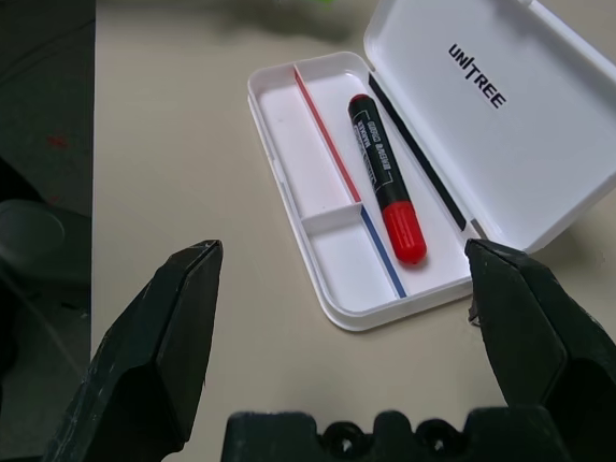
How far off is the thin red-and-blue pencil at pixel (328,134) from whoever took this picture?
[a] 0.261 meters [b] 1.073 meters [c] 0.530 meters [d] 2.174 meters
a

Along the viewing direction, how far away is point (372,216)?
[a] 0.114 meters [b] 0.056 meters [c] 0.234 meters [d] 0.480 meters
c

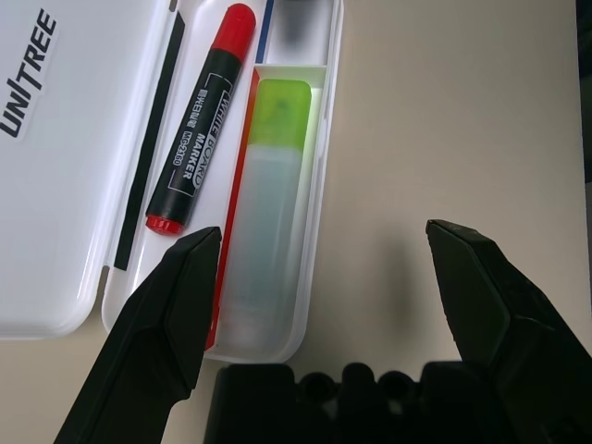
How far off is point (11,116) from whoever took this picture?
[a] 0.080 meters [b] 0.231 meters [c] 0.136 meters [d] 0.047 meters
c

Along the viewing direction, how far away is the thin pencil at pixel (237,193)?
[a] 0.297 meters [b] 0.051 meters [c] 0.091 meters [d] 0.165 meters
d

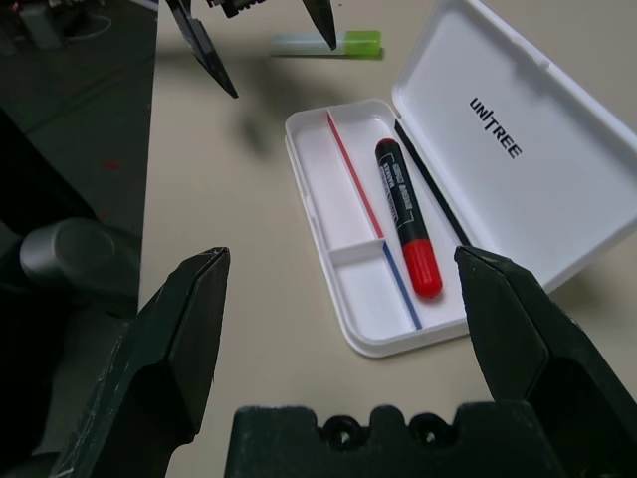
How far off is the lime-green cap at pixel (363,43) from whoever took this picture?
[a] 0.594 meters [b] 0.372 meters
b

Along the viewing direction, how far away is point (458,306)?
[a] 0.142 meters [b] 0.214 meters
b

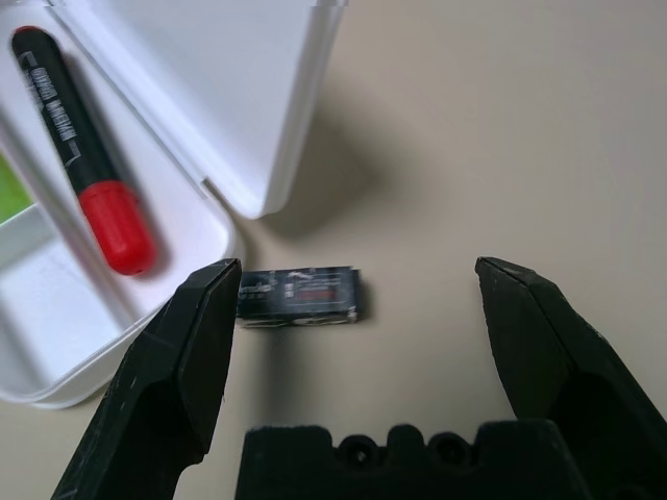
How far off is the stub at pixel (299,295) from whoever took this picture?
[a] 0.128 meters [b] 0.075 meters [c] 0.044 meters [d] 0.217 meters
a

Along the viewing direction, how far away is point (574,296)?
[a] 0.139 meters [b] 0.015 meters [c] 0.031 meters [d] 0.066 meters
a

